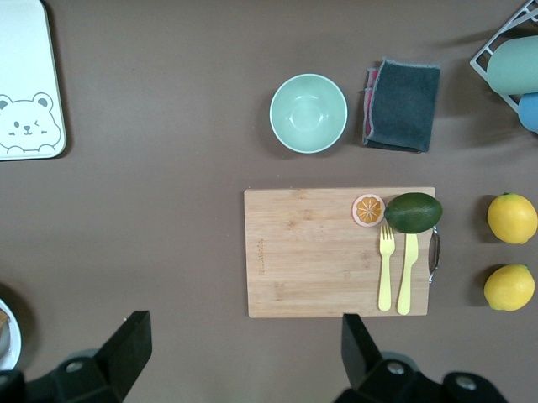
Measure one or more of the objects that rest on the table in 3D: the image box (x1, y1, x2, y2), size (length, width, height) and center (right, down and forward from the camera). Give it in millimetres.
folded dark cloth: [362, 59, 440, 152]; [139, 115, 42]; [215, -155, 528] mm
yellow lemon: [484, 264, 535, 311]; [71, 68, 58]; [410, 145, 561] mm
mint green bowl: [270, 74, 347, 154]; [118, 116, 50]; [63, -140, 531] mm

